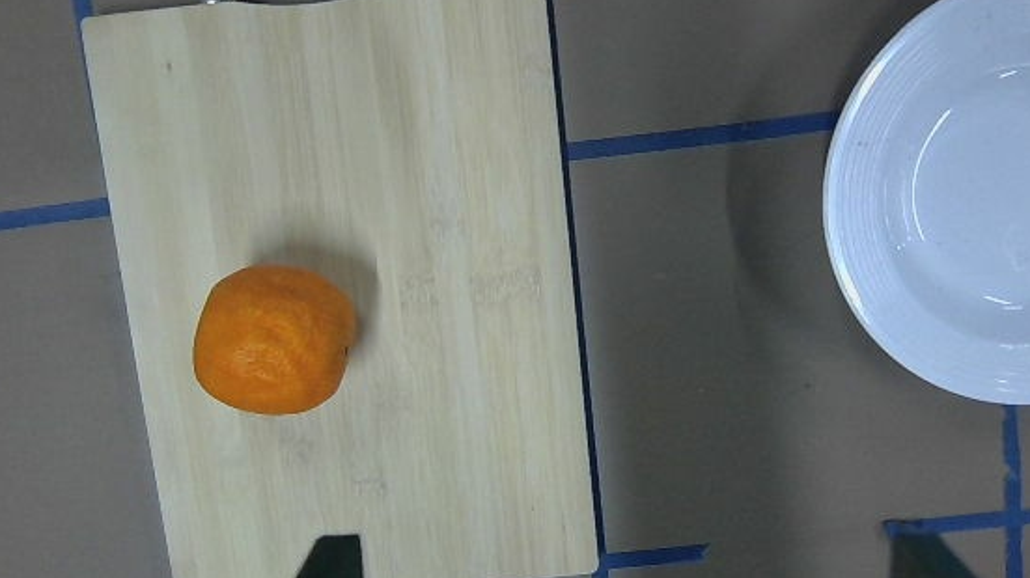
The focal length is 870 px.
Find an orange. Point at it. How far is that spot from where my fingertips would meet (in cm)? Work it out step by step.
Where the fingertips would meet: at (618, 556), depth ≈ 16.0 cm
Orange: at (273, 338), depth ≈ 40.2 cm
Forward = object depth − fingertip depth = 40.2 − 16.0 = 24.2 cm
Right of the fingertips ≈ -14.2 cm
Down from the fingertips ≈ -1.5 cm
Total distance = √(forward² + right² + down²) = √(24.2² + (-14.2)² + (-1.5)²) = 28.1 cm
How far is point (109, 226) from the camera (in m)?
0.47
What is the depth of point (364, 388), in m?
0.48
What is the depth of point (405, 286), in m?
0.47
